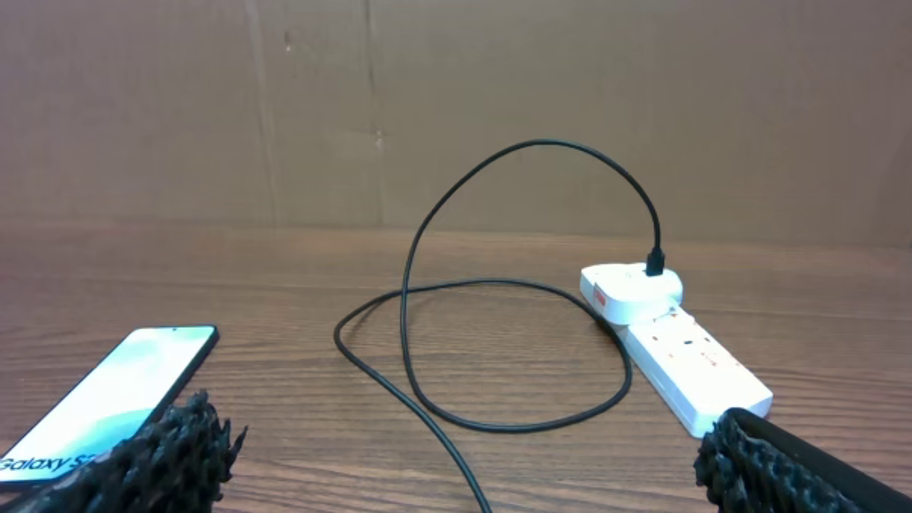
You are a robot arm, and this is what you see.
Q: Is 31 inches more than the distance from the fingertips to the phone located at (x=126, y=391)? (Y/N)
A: Y
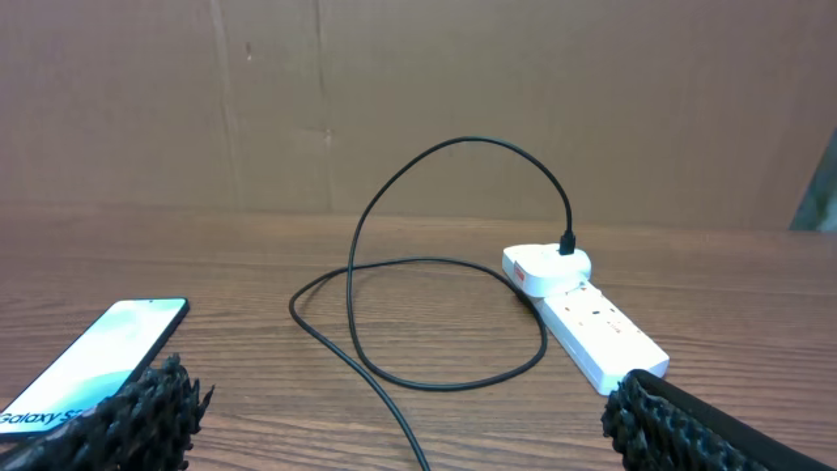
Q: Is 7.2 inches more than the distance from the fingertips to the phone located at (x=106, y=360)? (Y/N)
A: N
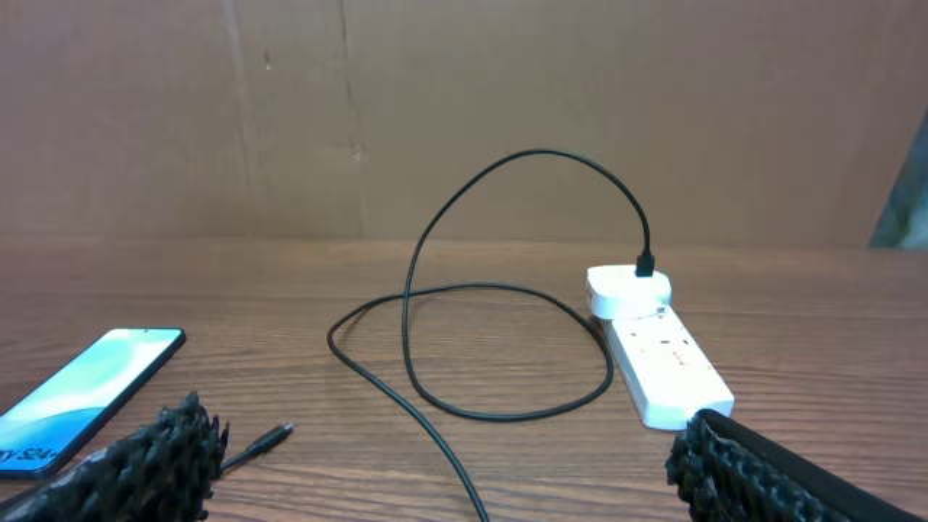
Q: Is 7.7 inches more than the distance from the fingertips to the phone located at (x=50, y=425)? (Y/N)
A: N
